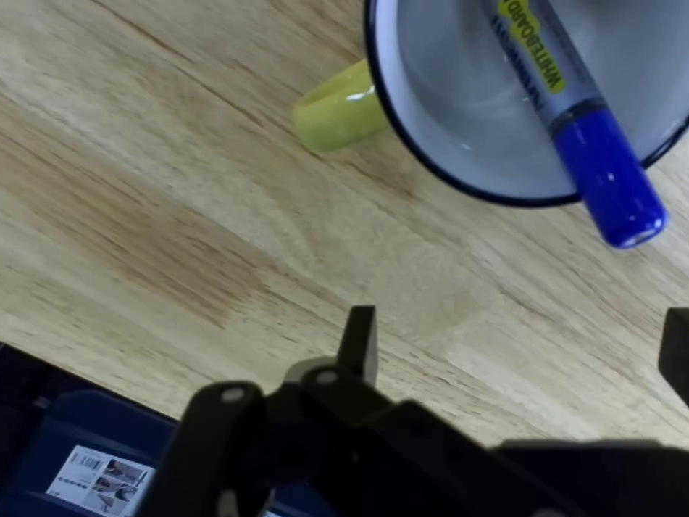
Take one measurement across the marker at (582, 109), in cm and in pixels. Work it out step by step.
True size ≈ 1.7 cm
Endpoints: (547, 129), (603, 98)
Size in the image = sqrt((603 - 547)^2 + (129 - 98)^2) = 64 px
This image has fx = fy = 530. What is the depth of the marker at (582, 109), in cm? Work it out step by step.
Distance from the camera = focal length * true size / size in the image = 530 * 1.7 / 64 = 14.1 cm
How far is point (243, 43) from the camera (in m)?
0.210
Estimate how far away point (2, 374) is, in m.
0.631
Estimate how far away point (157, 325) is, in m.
0.270
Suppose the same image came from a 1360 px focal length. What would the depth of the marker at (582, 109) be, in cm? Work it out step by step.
Distance from the camera = focal length * true size / size in the image = 1360 * 1.7 / 64 = 36.1 cm
